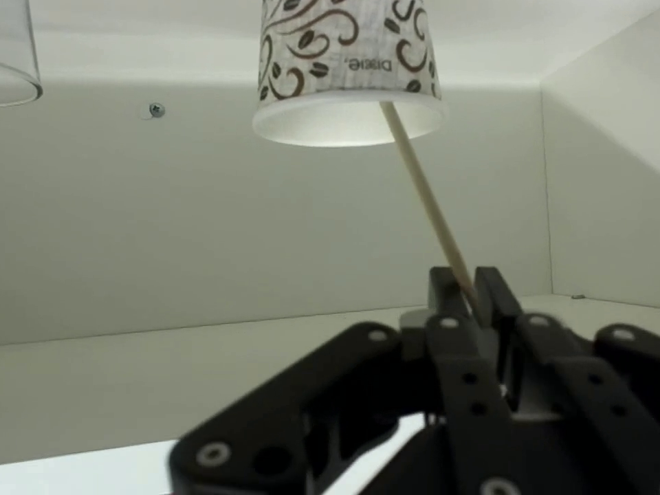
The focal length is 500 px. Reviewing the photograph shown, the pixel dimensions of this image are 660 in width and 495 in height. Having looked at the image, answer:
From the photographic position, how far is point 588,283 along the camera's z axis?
1.533ft

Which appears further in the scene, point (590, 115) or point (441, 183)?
point (441, 183)

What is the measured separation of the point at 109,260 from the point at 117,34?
7.45 inches

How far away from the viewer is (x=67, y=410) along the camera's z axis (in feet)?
0.776

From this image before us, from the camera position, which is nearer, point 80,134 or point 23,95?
point 23,95

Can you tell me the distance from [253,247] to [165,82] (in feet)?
0.550

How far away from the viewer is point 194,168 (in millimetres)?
475

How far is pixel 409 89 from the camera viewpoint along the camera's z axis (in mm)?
190

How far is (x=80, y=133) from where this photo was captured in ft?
1.511

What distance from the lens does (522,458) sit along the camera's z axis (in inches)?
2.88

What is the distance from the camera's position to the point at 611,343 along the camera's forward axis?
113 mm

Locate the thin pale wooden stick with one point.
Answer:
(425,186)

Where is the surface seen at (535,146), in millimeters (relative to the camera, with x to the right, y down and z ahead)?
(222, -109, 527)

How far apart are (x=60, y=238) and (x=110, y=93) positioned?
0.134 meters

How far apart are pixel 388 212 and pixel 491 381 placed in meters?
0.413

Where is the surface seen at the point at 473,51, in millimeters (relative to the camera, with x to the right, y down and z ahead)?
(130, -178, 447)

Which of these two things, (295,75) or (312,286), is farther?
(312,286)

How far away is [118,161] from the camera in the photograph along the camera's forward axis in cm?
46.5
